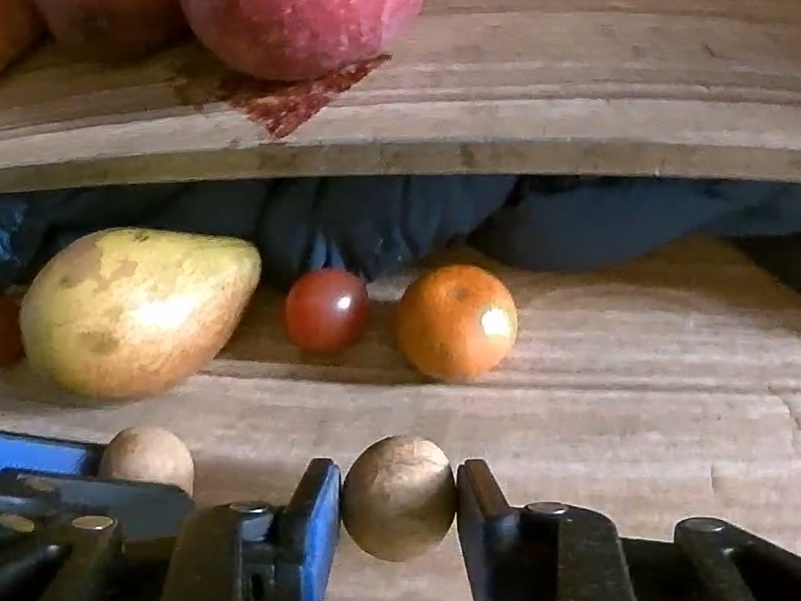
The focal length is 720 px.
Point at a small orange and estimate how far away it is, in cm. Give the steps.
Location: (454, 321)
Edge pixels: (395, 323), (519, 323)
Size in pixels = 519 - 395 = 124 px
Actual size ≈ 3.4 cm
Depth = focal length · actual size / size in pixels = 720 · 3.4 / 124 = 19.7 cm
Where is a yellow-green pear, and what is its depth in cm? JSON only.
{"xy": [134, 310], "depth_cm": 18.6}
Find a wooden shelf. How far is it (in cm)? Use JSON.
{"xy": [726, 104], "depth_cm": 16.2}
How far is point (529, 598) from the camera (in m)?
0.101
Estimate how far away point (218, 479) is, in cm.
19.8
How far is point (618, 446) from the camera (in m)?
0.185
